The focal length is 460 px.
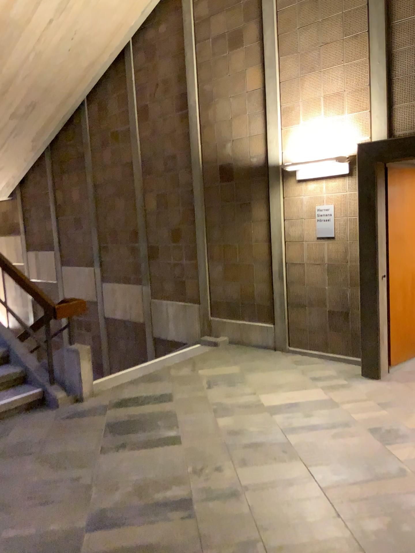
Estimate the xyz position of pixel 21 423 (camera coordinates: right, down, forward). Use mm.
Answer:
(-1551, 1284, 3854)

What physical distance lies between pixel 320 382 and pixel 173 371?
155cm

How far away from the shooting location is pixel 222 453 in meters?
3.17

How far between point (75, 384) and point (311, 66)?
402 centimetres

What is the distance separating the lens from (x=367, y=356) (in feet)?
14.9

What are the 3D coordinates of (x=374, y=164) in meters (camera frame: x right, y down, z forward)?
(1.59, -1.01, 4.37)

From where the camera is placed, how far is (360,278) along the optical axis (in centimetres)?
456

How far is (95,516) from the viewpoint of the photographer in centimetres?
256

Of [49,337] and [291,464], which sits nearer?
[291,464]

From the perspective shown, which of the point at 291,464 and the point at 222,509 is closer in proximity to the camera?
the point at 222,509

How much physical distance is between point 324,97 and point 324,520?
13.1 ft

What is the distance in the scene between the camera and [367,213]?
4453 millimetres

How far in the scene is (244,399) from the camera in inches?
161

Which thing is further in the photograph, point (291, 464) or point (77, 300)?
point (77, 300)

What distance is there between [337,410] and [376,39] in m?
3.46

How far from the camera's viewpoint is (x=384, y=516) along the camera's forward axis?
2.44 meters

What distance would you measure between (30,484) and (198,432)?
122cm

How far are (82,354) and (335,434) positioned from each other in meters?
2.37

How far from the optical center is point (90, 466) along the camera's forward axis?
3.08 meters

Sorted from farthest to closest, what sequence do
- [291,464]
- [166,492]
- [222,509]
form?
[291,464] → [166,492] → [222,509]

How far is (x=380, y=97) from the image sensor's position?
442 cm

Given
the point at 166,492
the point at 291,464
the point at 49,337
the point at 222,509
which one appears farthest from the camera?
the point at 49,337

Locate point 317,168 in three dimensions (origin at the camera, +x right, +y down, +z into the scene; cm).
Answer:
(120, -110, 495)
